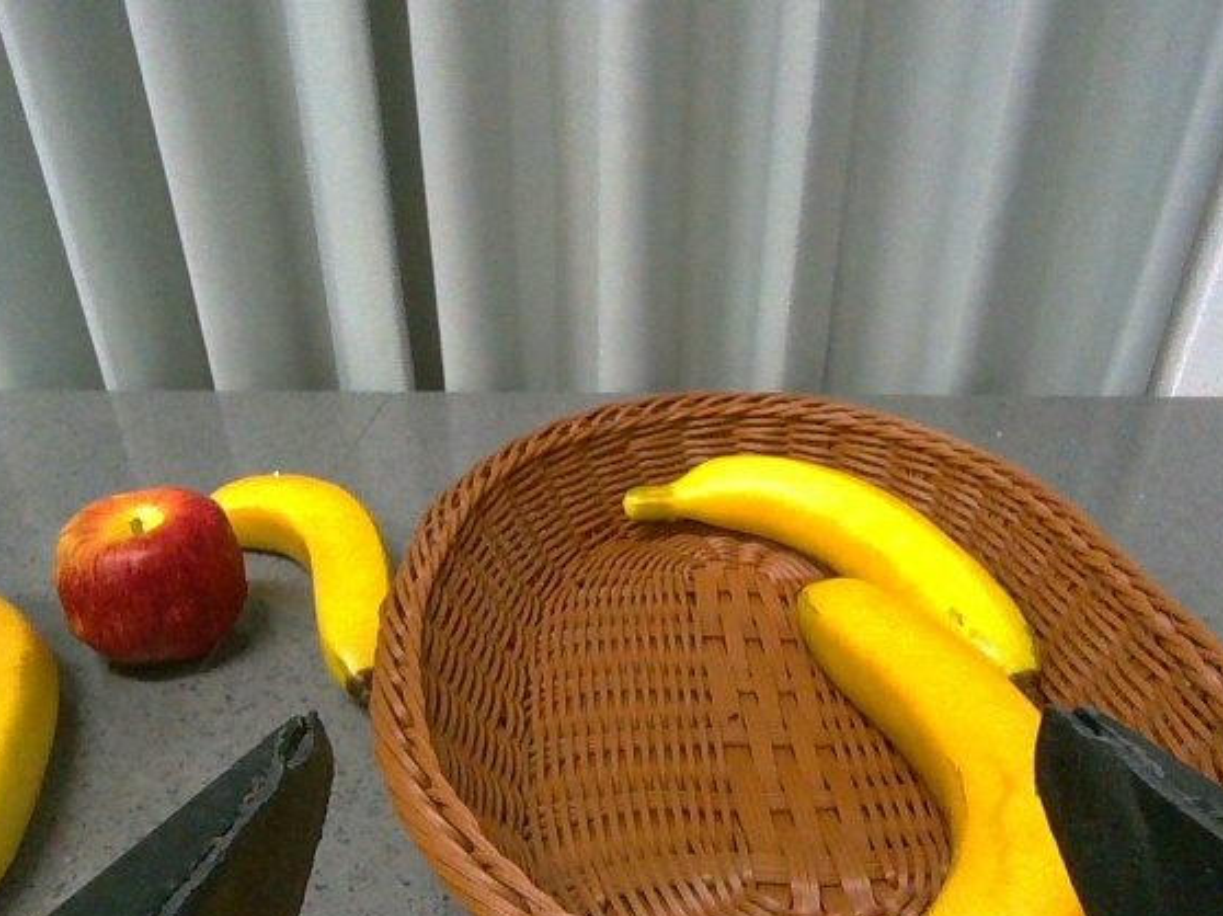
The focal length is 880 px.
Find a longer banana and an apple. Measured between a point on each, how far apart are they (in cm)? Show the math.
Longer banana: at (816, 509), depth: about 38.6 cm
Apple: at (150, 559), depth: about 33.4 cm
Difference across the image: about 27.0 cm
Depth difference = 38.6 - 33.4 = 5.2 cm
Distance = sqrt(difference across the image^2 + depth difference^2) = sqrt(27.0^2 + 5.2^2) = 27.5 cm
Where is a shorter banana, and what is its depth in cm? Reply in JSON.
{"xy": [301, 516], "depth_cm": 40.6}
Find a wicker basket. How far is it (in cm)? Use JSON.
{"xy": [625, 768], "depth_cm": 29.5}
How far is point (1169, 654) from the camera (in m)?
0.274
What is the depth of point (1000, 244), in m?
0.600
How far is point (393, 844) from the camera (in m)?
0.280
